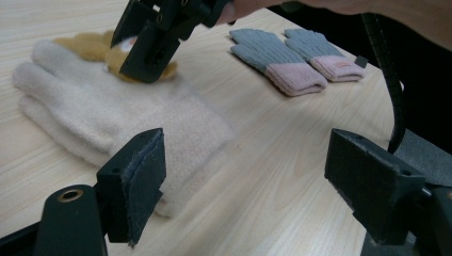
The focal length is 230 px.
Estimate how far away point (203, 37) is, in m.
0.342
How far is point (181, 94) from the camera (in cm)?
18.1
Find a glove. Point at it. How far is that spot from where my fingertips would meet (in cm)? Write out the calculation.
Where the fingertips would meet: at (245, 143), depth ~ 11.4 cm
Glove: at (93, 109), depth ~ 15.5 cm
Ahead = object depth - fingertip depth = 15.5 - 11.4 = 4.1 cm
Right of the fingertips ~ -9.9 cm
Down from the fingertips ~ -2.0 cm
Total distance = sqrt(ahead**2 + right**2 + down**2) = sqrt(4.1**2 + (-9.9)**2 + (-2.0)**2) = 10.9 cm
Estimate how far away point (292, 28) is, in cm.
46.3
